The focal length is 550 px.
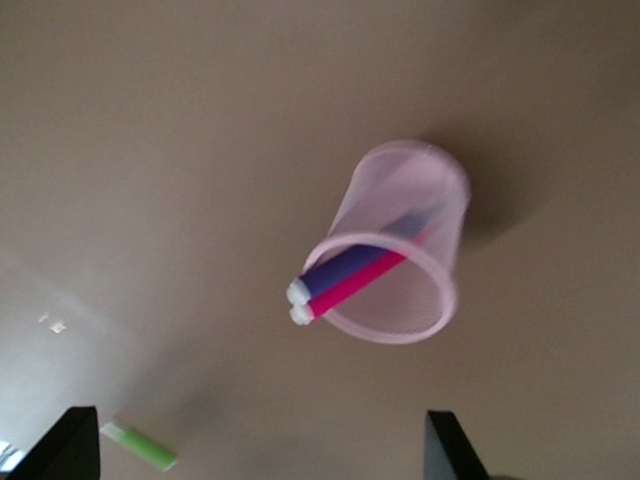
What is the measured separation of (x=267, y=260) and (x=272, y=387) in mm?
214

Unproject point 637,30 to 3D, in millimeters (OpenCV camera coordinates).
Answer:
(160, -106, 278)

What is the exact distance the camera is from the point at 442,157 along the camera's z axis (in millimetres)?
353

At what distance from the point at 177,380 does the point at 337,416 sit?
21.6 centimetres

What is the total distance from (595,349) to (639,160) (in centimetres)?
17.6

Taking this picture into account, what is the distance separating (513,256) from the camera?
0.400 meters

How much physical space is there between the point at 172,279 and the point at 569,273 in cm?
36.6

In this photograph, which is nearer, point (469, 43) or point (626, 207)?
point (469, 43)

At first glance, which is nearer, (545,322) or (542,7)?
(542,7)

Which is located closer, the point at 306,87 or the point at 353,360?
the point at 306,87

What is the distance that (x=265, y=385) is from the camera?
25.38 inches

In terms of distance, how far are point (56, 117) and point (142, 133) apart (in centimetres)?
8.4

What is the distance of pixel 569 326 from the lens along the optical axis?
1.410ft

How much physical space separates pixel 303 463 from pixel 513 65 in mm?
614

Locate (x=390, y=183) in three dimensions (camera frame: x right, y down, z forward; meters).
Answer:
(0.044, -0.035, 0.343)

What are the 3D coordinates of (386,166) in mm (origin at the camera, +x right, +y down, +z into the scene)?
(42, -47, 350)

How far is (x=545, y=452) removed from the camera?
0.551 metres

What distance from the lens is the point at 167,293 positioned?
22.78 inches

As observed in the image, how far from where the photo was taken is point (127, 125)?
43.3 centimetres

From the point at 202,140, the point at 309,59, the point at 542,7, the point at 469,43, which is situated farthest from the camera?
the point at 202,140

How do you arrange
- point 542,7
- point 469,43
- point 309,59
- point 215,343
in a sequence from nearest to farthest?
point 542,7, point 469,43, point 309,59, point 215,343

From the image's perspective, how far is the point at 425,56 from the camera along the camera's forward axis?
0.321m

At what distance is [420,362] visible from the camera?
51.8cm
